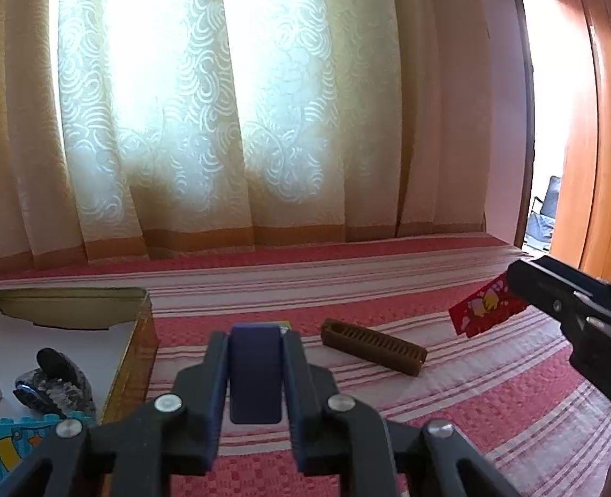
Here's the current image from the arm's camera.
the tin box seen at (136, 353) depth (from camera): 19.3 cm
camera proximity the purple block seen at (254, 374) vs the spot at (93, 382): the purple block seen at (254, 374)
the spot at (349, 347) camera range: 27.2 cm
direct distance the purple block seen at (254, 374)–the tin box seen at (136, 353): 13.0 cm
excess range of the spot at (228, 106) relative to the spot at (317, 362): 12.8 cm
